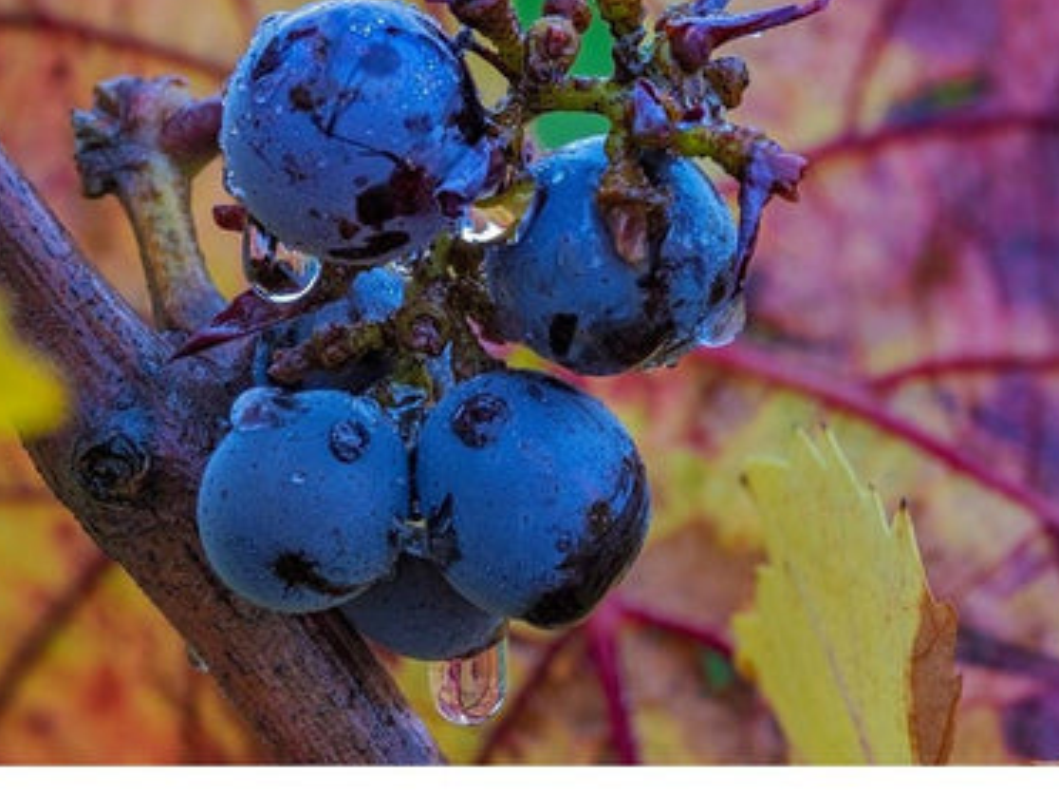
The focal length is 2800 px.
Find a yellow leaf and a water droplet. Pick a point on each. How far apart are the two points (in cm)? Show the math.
Yellow leaf: at (846, 619), depth: about 16.3 cm
Water droplet: at (471, 685), depth: about 15.6 cm
Offset across the image: about 2.2 cm
Depth offset = 16.3 - 15.6 = 0.7 cm
Distance = sqrt(offset across the image^2 + depth offset^2) = sqrt(2.2^2 + 0.7^2) = 2.3 cm
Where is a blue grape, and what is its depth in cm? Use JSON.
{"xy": [354, 129], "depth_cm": 12.4}
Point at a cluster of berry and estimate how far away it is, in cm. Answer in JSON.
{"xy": [448, 283], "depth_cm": 13.3}
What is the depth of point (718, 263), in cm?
12.8
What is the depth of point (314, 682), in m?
0.141
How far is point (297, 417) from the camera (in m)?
0.132
